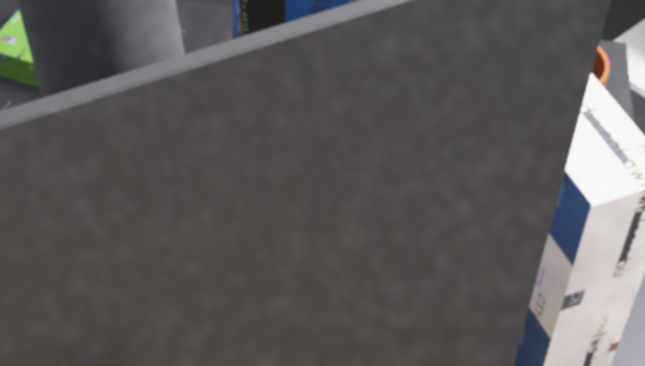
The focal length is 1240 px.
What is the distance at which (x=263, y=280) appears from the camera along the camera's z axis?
53.5 cm

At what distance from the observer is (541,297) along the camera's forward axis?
0.767 m

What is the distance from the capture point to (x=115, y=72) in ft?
2.007

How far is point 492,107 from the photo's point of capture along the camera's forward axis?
1.732ft

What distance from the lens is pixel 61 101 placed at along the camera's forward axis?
41.3 cm
